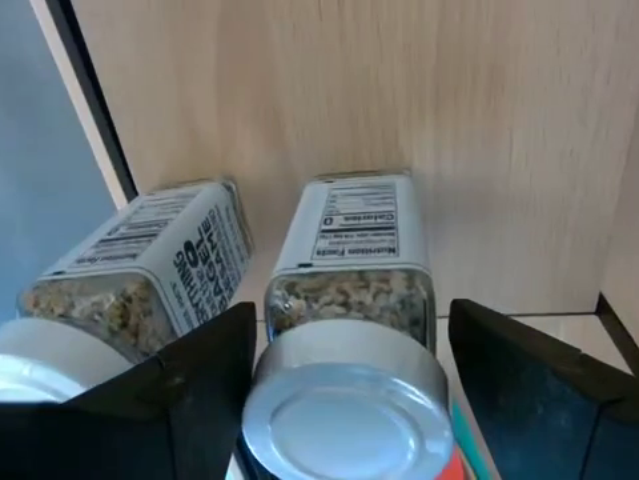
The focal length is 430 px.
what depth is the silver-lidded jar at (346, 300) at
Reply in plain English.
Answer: About 4.1 in from the camera.
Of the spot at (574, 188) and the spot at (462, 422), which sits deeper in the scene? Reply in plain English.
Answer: The spot at (462, 422), it's more distant.
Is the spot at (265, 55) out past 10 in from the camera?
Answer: No.
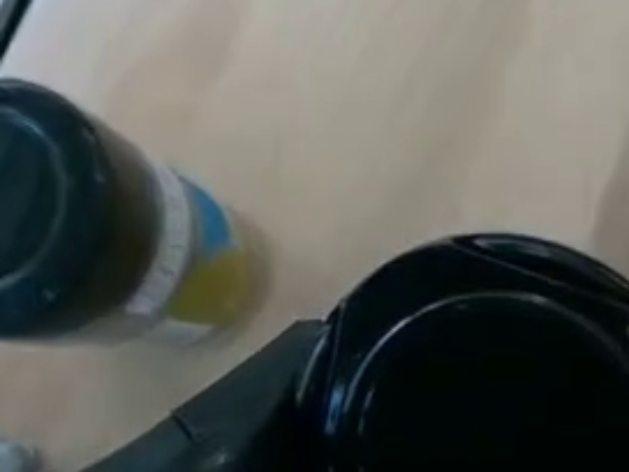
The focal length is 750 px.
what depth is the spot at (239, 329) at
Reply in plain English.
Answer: About 8.9 in from the camera.
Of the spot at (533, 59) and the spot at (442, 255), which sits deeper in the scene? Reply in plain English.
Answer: The spot at (533, 59), it's more distant.
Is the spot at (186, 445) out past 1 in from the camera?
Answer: Yes.
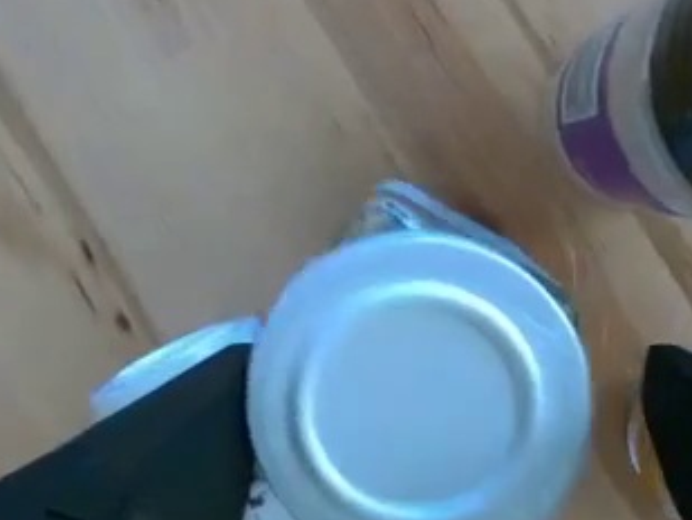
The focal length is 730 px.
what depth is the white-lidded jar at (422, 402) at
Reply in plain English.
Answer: About 3.5 in from the camera.
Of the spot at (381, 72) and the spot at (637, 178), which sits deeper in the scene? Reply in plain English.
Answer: The spot at (381, 72), it's more distant.
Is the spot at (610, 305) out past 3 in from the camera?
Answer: Yes.
